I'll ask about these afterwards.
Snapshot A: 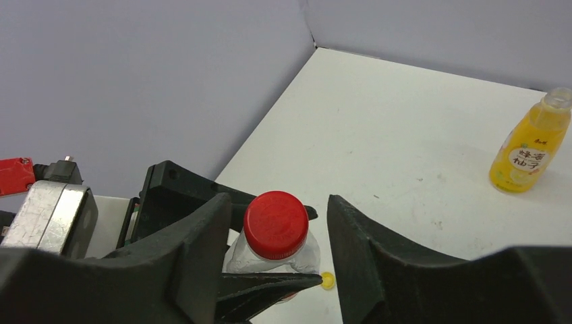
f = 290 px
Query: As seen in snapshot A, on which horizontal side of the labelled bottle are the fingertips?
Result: Left.
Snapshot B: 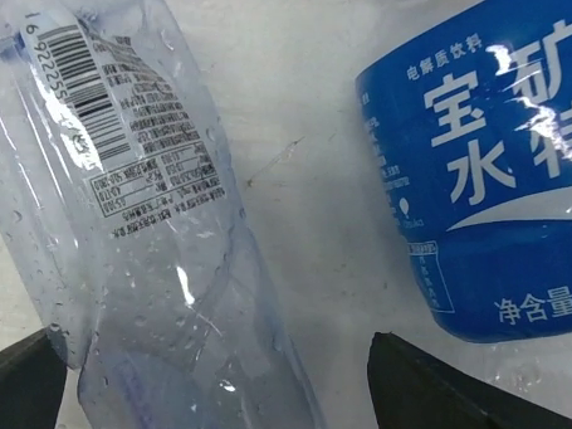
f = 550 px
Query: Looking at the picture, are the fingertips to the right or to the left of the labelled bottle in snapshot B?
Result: Right.
